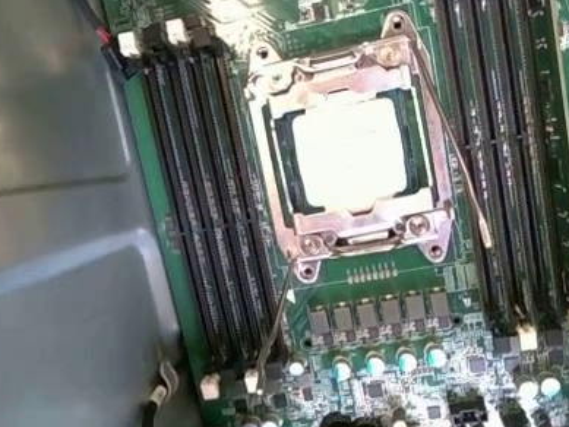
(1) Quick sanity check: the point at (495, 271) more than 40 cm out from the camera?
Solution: No.
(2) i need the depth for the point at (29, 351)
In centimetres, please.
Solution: 16.7
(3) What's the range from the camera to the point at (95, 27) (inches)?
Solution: 9.5
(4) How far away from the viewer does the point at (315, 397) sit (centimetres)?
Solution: 26.0
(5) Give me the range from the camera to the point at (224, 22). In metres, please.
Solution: 0.249
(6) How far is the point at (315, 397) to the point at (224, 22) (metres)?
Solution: 0.169
